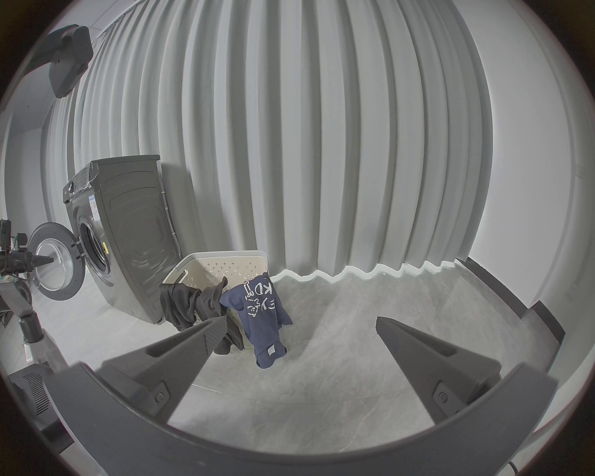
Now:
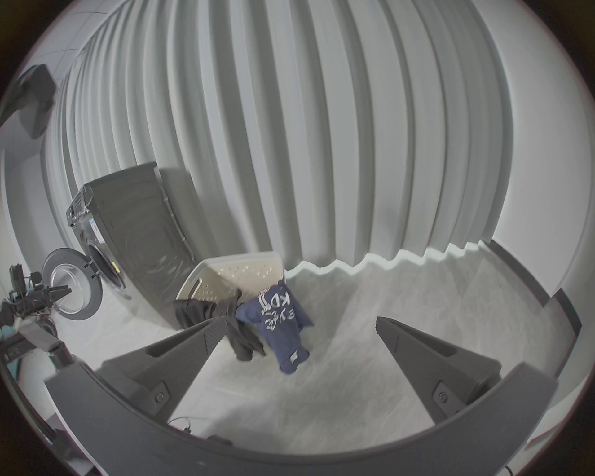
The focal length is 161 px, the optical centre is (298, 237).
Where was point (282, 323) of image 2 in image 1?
[263, 312]
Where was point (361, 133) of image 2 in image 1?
[349, 154]
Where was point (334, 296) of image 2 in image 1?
[313, 302]
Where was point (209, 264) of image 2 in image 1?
[197, 257]
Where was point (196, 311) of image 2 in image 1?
[181, 295]
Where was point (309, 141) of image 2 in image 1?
[302, 156]
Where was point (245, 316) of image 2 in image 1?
[229, 301]
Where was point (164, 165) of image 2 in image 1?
[166, 161]
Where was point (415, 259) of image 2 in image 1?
[392, 272]
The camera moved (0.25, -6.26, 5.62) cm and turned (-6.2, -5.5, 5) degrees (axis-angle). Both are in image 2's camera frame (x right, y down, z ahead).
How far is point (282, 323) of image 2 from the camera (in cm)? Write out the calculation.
Match in image 1: (263, 312)
Lens distortion: too large to triangulate
Depth ≈ 41.7 cm
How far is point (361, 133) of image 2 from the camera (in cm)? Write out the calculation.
Match in image 1: (349, 154)
Lens distortion: too large to triangulate
Depth ≈ 60.0 cm
